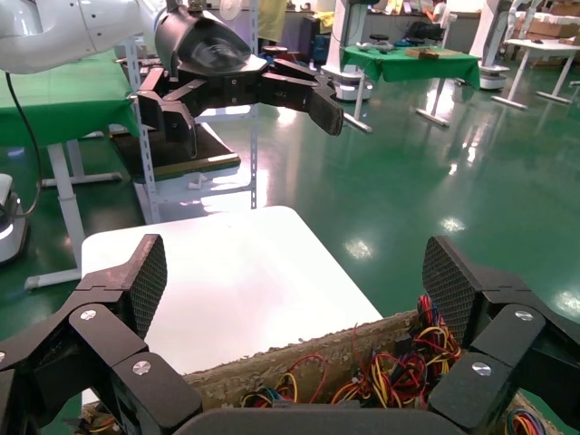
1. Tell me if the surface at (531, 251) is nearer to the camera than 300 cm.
yes
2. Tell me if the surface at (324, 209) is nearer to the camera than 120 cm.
no
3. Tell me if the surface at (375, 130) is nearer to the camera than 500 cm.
yes
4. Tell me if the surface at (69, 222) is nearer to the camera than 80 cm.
no
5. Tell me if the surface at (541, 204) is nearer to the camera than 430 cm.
yes
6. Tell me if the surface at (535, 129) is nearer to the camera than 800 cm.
yes
